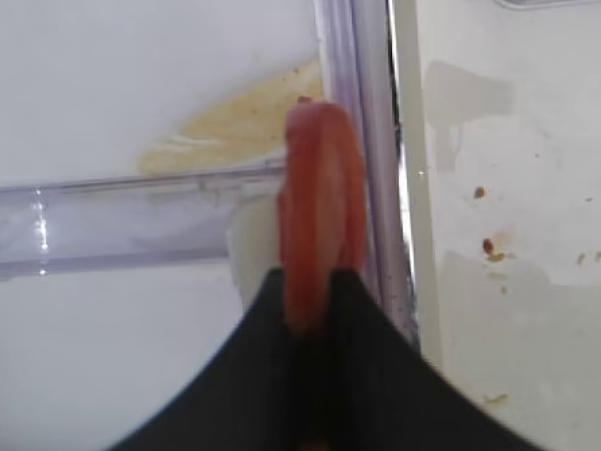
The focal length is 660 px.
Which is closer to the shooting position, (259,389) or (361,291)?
(259,389)

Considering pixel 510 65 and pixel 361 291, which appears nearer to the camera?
pixel 361 291

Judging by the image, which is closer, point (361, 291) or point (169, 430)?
point (169, 430)

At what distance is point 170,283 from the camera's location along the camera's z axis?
0.835 ft

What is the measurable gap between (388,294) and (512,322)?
0.04 meters

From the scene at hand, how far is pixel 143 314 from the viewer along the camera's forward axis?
26.1 centimetres

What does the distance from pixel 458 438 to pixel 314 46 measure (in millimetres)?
170

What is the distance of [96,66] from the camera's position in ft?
0.75

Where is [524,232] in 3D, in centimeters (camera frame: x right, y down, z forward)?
(7.8, 0.2, 23.0)

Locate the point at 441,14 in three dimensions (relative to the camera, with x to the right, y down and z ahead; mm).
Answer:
(45, -68, 207)

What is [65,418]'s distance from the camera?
0.926 feet

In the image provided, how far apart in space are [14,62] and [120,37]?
0.133ft

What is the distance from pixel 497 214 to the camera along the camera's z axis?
228 mm

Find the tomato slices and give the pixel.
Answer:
(321, 190)

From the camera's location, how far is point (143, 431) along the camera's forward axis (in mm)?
71

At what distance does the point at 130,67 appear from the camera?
227mm

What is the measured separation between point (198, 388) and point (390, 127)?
15.7cm

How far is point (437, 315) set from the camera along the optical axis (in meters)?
0.24
